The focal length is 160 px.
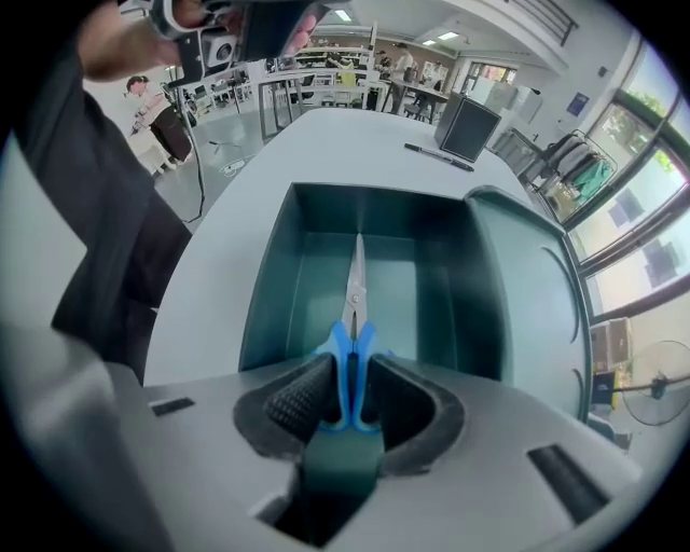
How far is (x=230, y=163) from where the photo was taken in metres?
1.304

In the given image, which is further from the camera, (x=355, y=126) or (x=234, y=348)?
(x=355, y=126)

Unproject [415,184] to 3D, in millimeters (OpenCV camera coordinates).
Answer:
(89, -120, 197)

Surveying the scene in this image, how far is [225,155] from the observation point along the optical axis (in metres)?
1.376

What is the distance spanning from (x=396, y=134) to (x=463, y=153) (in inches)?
5.61

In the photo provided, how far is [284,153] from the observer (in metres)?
0.216

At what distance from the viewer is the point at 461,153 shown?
0.811 feet

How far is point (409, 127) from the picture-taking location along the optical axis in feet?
0.975

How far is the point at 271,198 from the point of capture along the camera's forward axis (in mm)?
172

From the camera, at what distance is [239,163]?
1.306m

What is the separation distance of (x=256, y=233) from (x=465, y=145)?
1.282 feet

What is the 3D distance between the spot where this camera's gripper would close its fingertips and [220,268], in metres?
0.134

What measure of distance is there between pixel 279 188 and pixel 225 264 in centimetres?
11.2

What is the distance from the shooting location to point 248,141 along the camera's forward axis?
5.069 ft

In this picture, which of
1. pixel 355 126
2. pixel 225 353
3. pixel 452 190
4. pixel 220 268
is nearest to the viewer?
pixel 225 353

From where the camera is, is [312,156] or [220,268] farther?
[312,156]

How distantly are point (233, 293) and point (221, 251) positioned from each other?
0.170 feet

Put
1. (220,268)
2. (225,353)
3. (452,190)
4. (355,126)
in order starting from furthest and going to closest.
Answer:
(355,126), (452,190), (220,268), (225,353)

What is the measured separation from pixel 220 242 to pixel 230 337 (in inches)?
3.98

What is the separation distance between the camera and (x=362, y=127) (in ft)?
0.893

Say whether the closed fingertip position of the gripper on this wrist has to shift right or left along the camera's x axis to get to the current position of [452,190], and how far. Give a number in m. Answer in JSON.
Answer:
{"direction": "right", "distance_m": 0.158}

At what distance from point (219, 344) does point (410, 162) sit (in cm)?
33.3

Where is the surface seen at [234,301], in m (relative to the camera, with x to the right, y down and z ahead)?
(-0.100, 0.025, 0.123)

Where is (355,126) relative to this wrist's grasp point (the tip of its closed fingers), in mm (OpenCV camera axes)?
(18, -358, 166)

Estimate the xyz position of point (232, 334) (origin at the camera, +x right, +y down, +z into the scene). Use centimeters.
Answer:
(-9.7, 5.1, 11.2)

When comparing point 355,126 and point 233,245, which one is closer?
point 233,245
